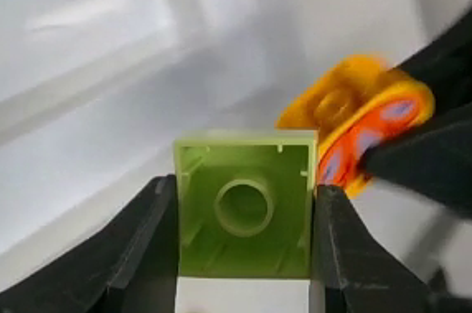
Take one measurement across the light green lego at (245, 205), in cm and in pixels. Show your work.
True span ≈ 3.4 cm
Endpoints: (245, 134), (245, 277)
Span in pixels = 277 − 134 = 143 px
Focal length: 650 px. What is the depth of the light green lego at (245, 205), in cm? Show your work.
Depth = focal length × true span ÷ span in pixels = 650 × 3.4 ÷ 143 = 15.5 cm
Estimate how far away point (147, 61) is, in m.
0.453
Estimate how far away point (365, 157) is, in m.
0.266
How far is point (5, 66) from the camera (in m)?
0.371
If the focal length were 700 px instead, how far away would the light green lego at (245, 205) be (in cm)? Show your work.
Depth = focal length × true span ÷ span in pixels = 700 × 3.4 ÷ 143 = 16.6 cm
